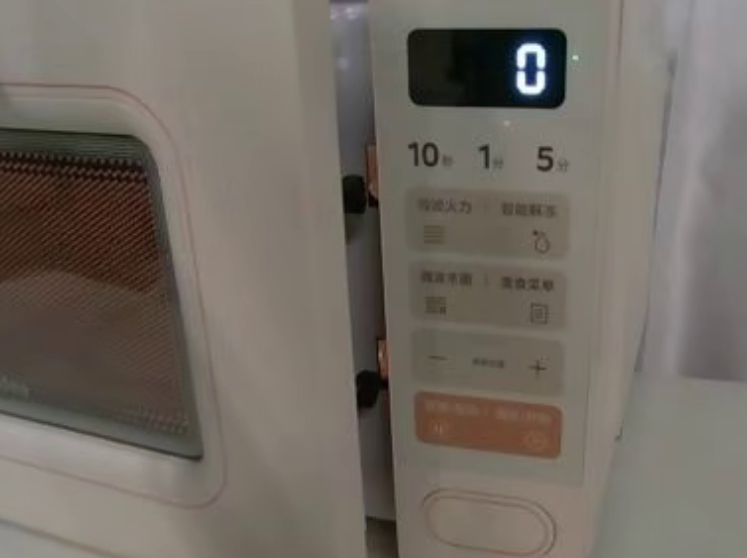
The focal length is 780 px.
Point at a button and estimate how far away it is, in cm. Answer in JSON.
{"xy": [488, 523], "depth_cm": 32.3}
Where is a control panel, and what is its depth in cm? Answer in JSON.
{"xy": [492, 254], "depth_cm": 27.6}
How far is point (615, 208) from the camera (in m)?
0.27
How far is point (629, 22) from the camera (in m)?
0.26
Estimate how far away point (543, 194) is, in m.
0.26
